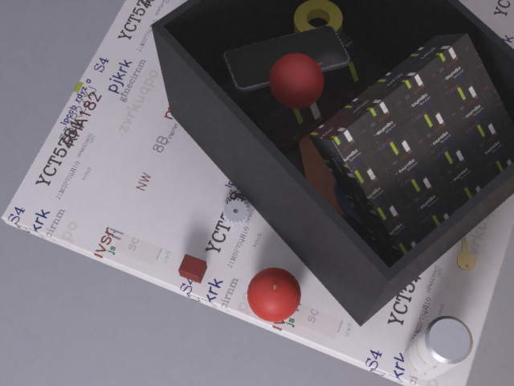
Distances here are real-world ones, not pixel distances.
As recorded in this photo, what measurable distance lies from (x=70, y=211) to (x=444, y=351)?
523 mm

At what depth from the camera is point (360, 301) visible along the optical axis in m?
0.875

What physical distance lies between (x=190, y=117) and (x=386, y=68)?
1.021 ft

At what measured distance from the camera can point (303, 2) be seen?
1.017m

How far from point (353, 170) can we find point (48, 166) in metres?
0.457

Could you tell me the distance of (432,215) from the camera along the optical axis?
854mm

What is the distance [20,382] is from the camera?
1.752 m

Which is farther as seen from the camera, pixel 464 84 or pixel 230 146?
pixel 230 146

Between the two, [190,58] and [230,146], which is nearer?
[190,58]

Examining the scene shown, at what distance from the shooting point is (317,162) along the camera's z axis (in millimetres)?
1029

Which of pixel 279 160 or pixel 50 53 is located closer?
pixel 279 160

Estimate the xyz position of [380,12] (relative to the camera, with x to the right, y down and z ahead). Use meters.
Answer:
(0.168, -0.246, 1.008)

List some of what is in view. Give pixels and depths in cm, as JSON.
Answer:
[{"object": "gear", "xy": [235, 212], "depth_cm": 100.6}, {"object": "can", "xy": [438, 348], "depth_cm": 80.5}]

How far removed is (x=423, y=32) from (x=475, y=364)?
106.7cm

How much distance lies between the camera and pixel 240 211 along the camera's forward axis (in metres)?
0.990

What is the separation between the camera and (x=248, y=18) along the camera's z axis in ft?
3.225

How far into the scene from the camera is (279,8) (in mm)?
1023

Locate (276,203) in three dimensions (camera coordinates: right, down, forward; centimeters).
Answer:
(2.4, 1.3, 90.4)
